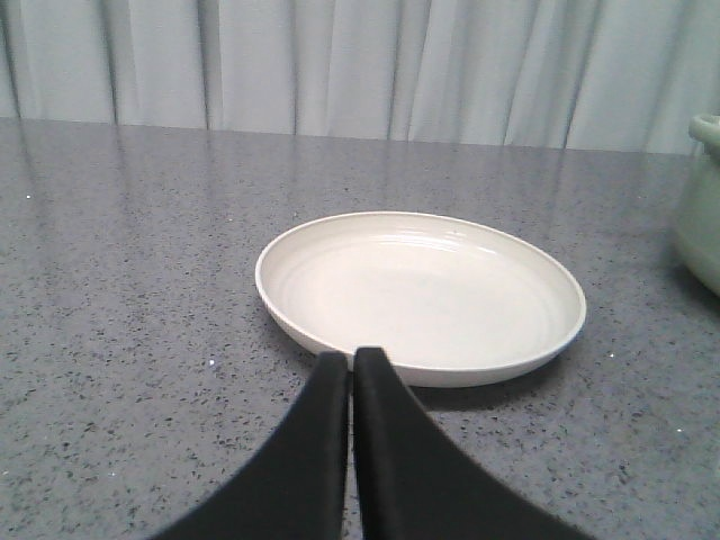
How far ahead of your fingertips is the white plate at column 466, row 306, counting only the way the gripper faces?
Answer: About 0.208 metres
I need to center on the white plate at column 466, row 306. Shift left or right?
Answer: Right
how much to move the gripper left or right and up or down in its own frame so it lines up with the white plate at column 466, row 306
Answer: 0.077 metres right, then 0.093 metres down
